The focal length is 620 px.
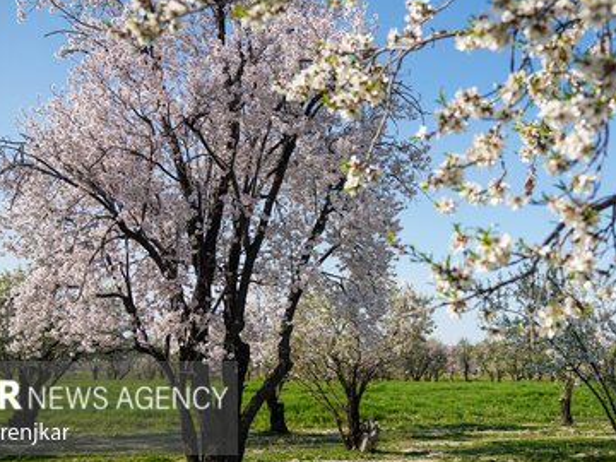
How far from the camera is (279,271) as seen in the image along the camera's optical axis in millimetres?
12287

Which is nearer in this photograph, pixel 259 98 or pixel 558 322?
pixel 558 322

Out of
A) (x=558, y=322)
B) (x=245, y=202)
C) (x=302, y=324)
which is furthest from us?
(x=302, y=324)

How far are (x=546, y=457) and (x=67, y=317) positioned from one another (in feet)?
46.1

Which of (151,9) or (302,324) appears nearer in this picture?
(151,9)

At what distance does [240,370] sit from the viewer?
40.8 ft

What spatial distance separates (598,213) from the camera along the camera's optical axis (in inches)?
166

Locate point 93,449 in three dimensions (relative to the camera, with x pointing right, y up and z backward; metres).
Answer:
(-8.05, -8.27, -25.34)

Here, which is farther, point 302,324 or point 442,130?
point 302,324

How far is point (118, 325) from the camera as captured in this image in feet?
42.4

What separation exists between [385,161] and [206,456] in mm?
6700

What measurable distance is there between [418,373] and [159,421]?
2014 inches

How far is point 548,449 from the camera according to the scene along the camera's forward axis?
2018 cm

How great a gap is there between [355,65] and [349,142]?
6235mm

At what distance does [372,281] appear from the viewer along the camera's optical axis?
13070 mm

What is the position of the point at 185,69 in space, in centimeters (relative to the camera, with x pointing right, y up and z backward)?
(-243, 327, -1276)

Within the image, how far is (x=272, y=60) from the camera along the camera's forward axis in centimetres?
1237

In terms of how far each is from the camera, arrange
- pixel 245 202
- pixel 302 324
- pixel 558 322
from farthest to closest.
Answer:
pixel 302 324 > pixel 245 202 > pixel 558 322

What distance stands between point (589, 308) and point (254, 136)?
8904 mm

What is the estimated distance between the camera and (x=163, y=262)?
40.2ft

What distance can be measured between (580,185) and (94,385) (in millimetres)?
23524

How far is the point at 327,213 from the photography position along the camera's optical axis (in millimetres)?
12424

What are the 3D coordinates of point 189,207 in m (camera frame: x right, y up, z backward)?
(-2.24, 0.46, -12.28)
